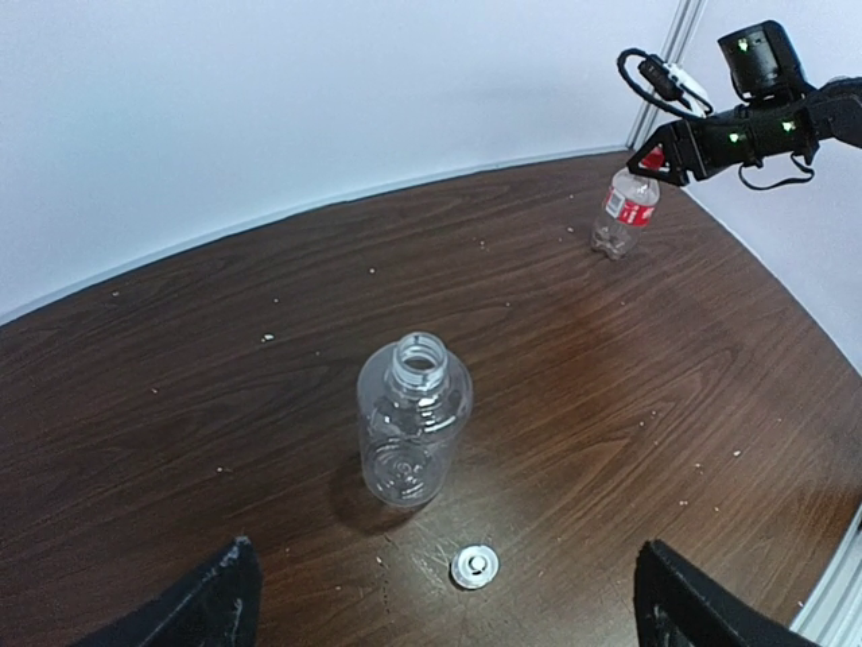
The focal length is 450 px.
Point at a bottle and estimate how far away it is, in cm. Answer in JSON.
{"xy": [414, 390], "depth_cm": 23.1}
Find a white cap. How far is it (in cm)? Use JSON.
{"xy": [474, 565], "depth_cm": 30.2}
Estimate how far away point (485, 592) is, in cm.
31.0
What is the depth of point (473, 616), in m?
0.297
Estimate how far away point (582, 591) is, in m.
0.315
